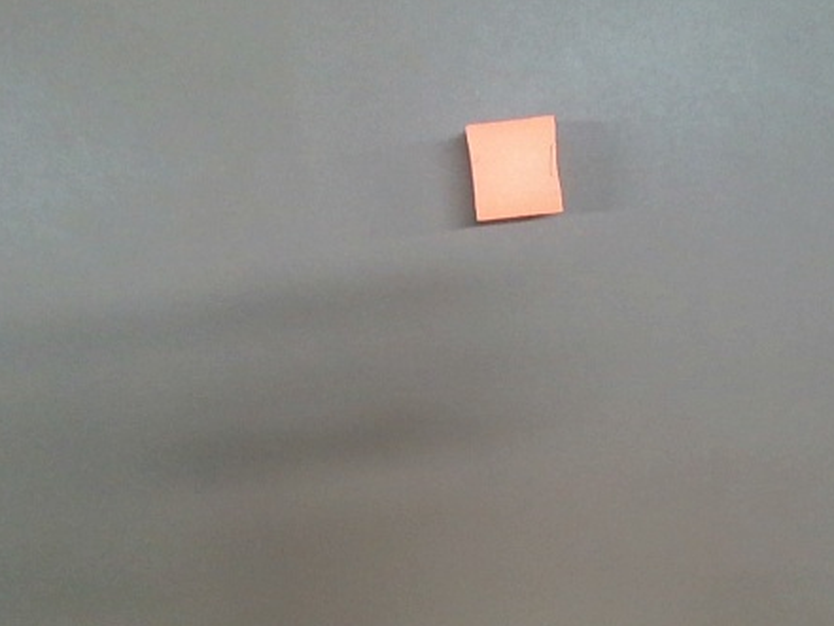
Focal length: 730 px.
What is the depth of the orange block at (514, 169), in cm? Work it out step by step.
True size: about 6.6 cm
Edge pixels: (509, 119), (520, 215)
Size in the image = sqrt((520 - 509)^2 + (215 - 119)^2) = 97 px
Distance from the camera = focal length * true size / size in the image = 730 * 6.6 / 97 = 49.7 cm
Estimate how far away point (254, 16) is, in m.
0.51
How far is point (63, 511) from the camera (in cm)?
63.0
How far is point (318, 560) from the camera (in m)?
0.64
